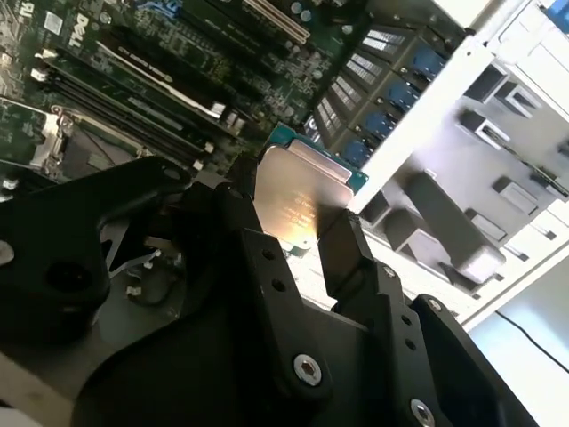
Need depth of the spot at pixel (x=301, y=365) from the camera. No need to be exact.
0.06 meters
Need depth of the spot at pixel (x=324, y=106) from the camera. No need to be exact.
0.29 meters
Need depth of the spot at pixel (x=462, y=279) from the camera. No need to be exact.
0.42 meters
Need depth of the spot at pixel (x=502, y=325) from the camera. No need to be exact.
0.52 meters
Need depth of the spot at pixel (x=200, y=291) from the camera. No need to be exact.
0.09 meters
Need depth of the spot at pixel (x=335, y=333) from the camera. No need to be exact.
0.08 meters
